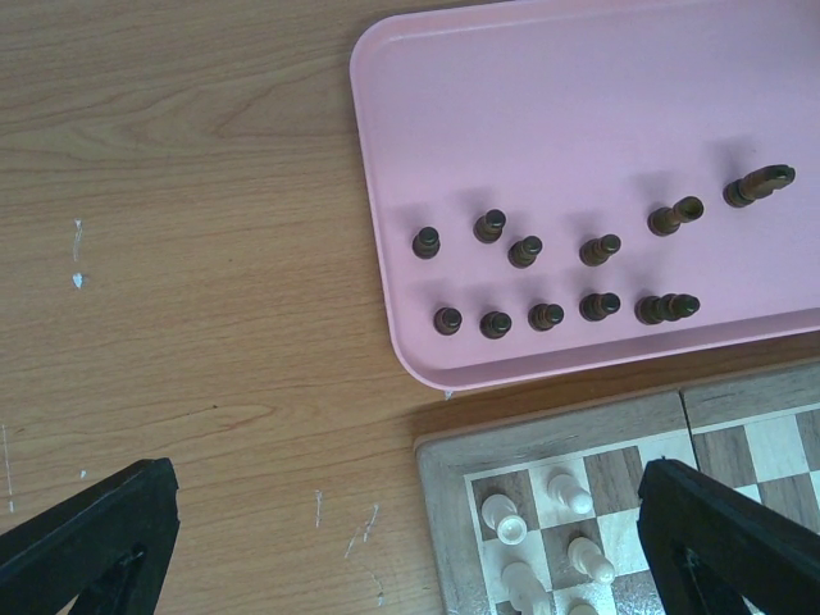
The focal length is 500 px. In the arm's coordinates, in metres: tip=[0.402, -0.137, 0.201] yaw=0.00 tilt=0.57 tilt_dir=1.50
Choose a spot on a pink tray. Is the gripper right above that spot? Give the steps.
Pink tray: pixel (573, 115)
Going straight down, the gripper lands at: (394, 416)
Offset right in the image ≈ 0.107 m
Offset up in the image ≈ 0.178 m
Image right, in the arm's axes = (cos(yaw), sin(yaw)) = (cos(0.00), sin(0.00)) = (1.000, 0.000)
Image up, in the arm's axes = (-sin(yaw), cos(yaw)) = (0.000, 1.000)
Move = offset right * image right + offset up * image up = 0.107 * (1.000, 0.000) + 0.178 * (0.000, 1.000) = (0.107, 0.178) m
Target = tip + move = (0.402, -0.137) + (0.107, 0.178) = (0.509, 0.041) m
Distance to move = sqrt(0.107^2 + 0.178^2) = 0.208 m
Lined up (within 0.02 m)? 0.208 >= 0.02, so no
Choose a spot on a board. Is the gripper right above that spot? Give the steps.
Board: pixel (730, 429)
Going straight down, the gripper lands at: (394, 416)
Offset right in the image ≈ 0.177 m
Offset up in the image ≈ -0.006 m
Image right, in the arm's axes = (cos(yaw), sin(yaw)) = (cos(0.00), sin(0.00)) = (1.000, 0.000)
Image up, in the arm's axes = (-sin(yaw), cos(yaw)) = (0.000, 1.000)
Move = offset right * image right + offset up * image up = 0.177 * (1.000, 0.000) + (-0.006) * (0.000, 1.000) = (0.177, -0.006) m
Target = tip + move = (0.402, -0.137) + (0.177, -0.006) = (0.579, -0.143) m
Distance to move = sqrt(0.177^2 + (-0.006)^2) = 0.177 m
Lined up (within 0.02 m)? 0.177 >= 0.02, so no
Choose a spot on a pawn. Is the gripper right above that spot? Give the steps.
Pawn: pixel (584, 554)
Going straight down, the gripper lands at: (394, 416)
Offset right in the image ≈ 0.093 m
Offset up in the image ≈ -0.064 m
Image right, in the arm's axes = (cos(yaw), sin(yaw)) = (cos(0.00), sin(0.00)) = (1.000, 0.000)
Image up, in the arm's axes = (-sin(yaw), cos(yaw)) = (0.000, 1.000)
Move = offset right * image right + offset up * image up = 0.093 * (1.000, 0.000) + (-0.064) * (0.000, 1.000) = (0.093, -0.064) m
Target = tip + move = (0.402, -0.137) + (0.093, -0.064) = (0.495, -0.201) m
Distance to move = sqrt(0.093^2 + (-0.064)^2) = 0.113 m
Lined up (within 0.02 m)? 0.113 >= 0.02, so no
